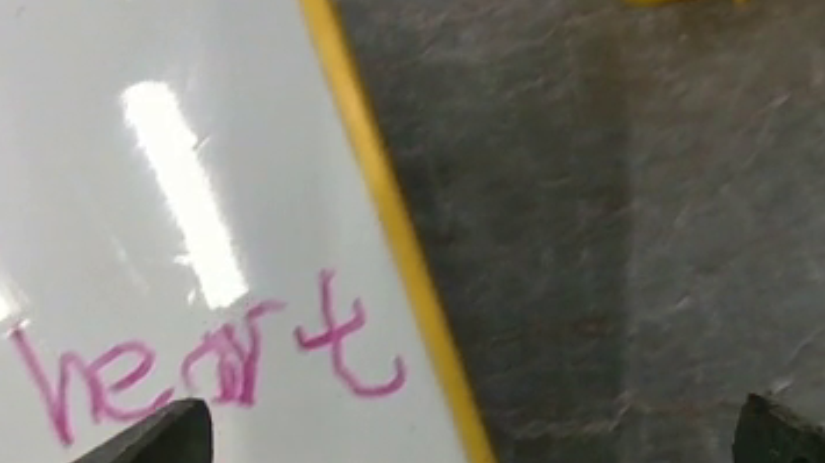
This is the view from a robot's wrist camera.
end effector lateral offset to the whiteboard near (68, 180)	0.090 meters left
fingertip plane to the whiteboard	0.071 meters
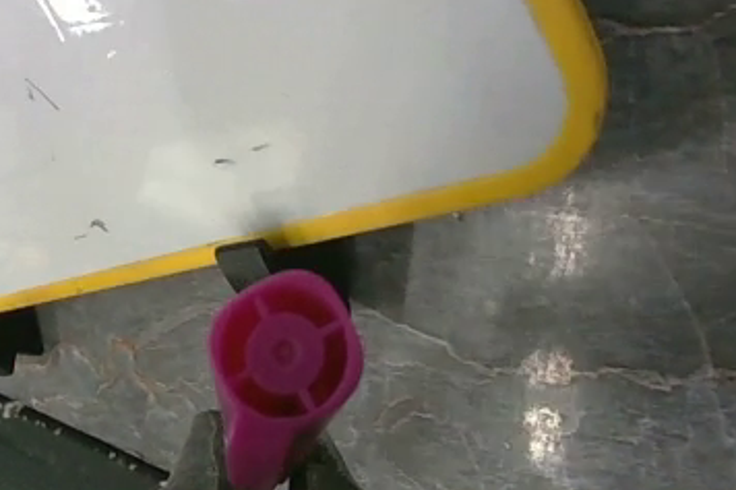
end effector lateral offset to the whiteboard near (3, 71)	0.057 meters left
fingertip plane to the whiteboard	0.078 meters
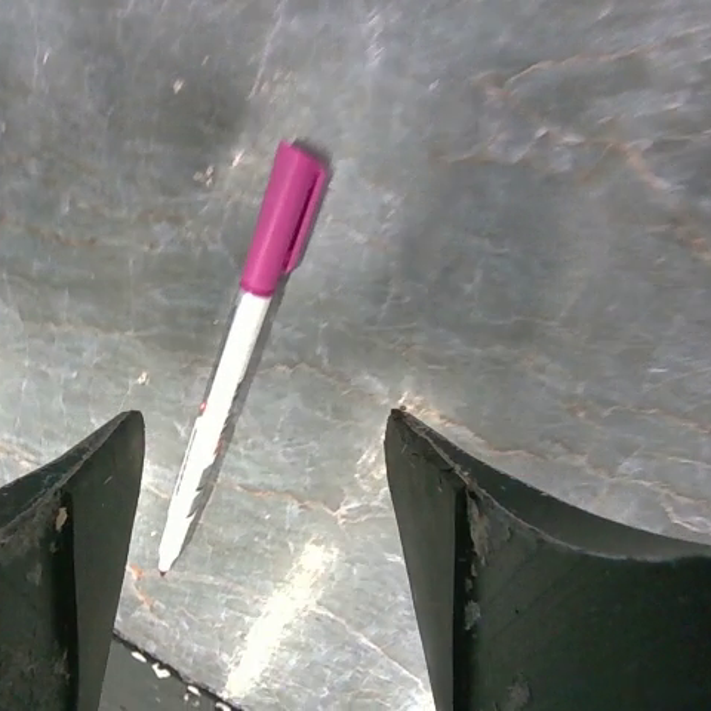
end effector lateral offset to the pink-capped marker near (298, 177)	0.010 meters right
fingertip plane to the pink-capped marker	0.059 meters
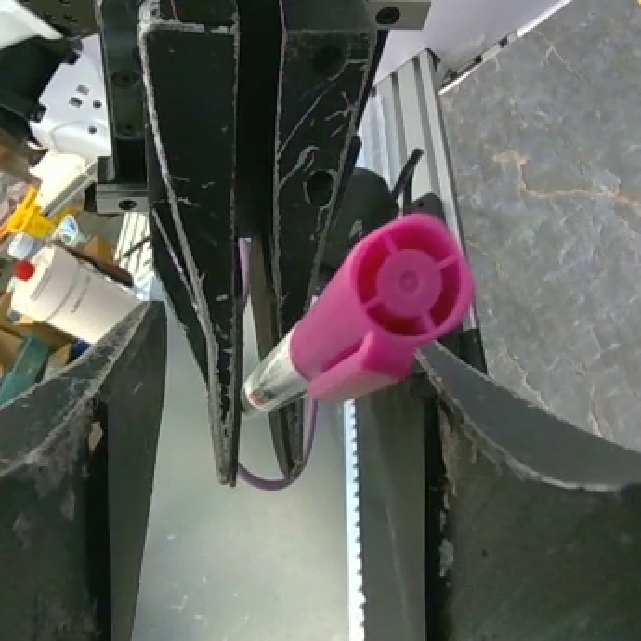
end effector lateral offset to the pink-capped marker	0.013 meters right
